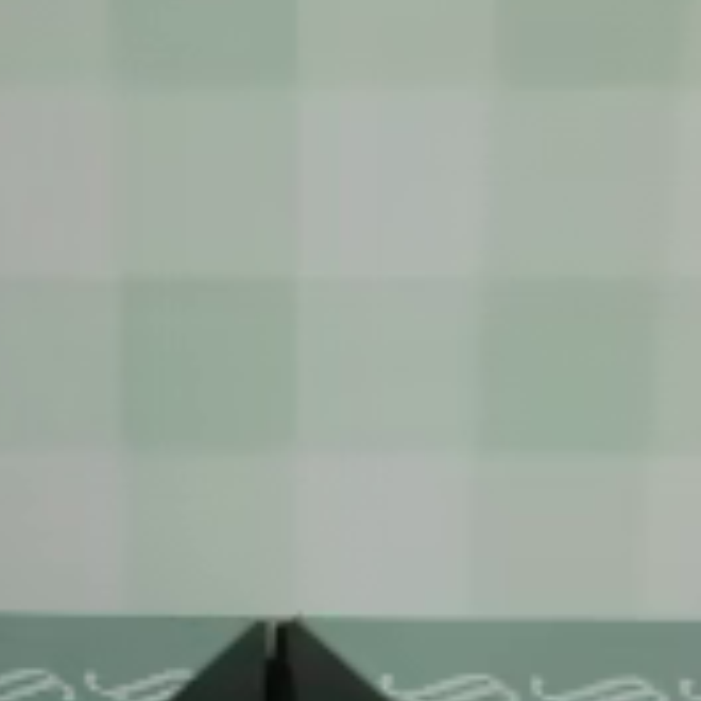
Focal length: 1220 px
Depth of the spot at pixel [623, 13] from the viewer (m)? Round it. Around 0.27 metres.
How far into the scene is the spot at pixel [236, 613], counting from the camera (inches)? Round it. Maybe 12 inches.
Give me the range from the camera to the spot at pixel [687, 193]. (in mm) Roughly 281 millimetres from the viewpoint.
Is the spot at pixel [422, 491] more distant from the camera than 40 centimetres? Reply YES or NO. NO
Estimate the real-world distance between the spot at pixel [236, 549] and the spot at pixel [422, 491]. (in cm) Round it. Estimated: 5 centimetres.
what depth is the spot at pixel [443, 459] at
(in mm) 290 millimetres from the camera.
